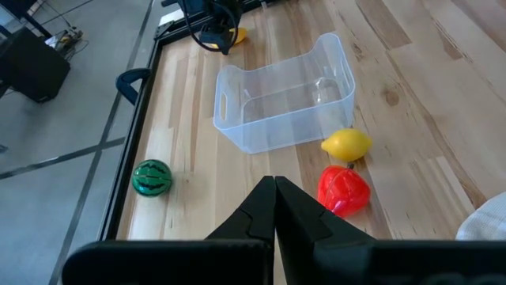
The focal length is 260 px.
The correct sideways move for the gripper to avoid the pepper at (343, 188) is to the left.
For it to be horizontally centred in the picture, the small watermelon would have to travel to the right.
